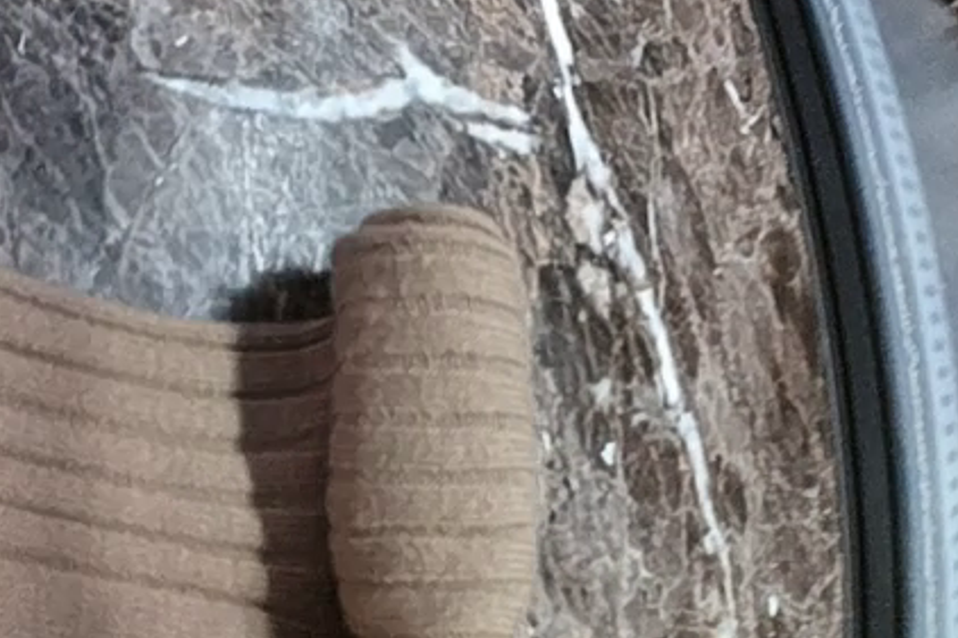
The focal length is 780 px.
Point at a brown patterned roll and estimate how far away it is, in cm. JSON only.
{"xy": [432, 448], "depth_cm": 8.2}
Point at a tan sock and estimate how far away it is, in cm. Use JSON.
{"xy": [23, 532], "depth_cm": 7.7}
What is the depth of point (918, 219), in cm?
27.1
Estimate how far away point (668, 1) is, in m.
0.19
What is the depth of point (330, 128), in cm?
11.6
